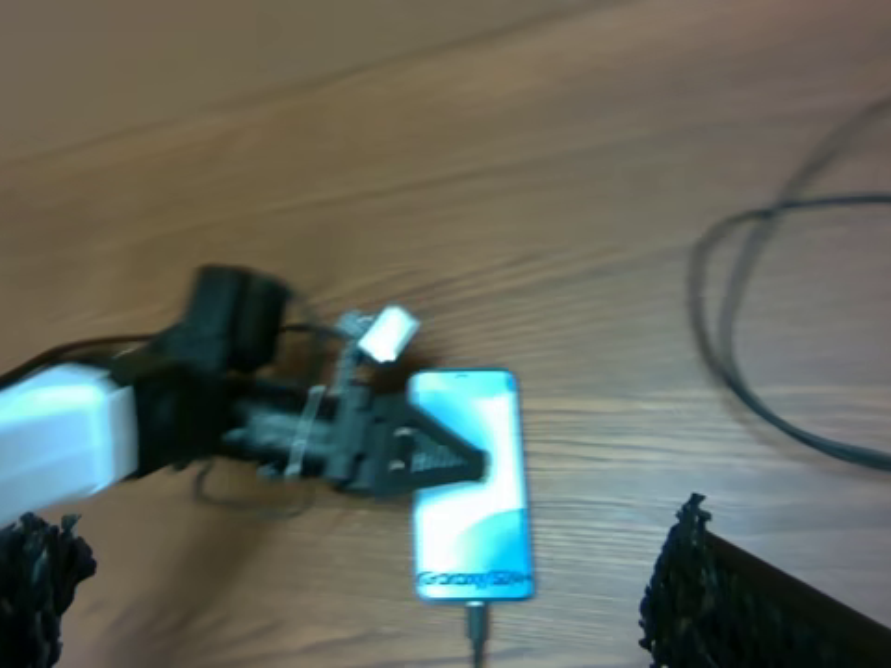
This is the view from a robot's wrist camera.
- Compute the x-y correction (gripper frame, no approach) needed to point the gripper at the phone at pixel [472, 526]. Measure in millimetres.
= 68 to the right / 217 down
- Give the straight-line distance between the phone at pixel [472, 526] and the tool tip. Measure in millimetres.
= 333
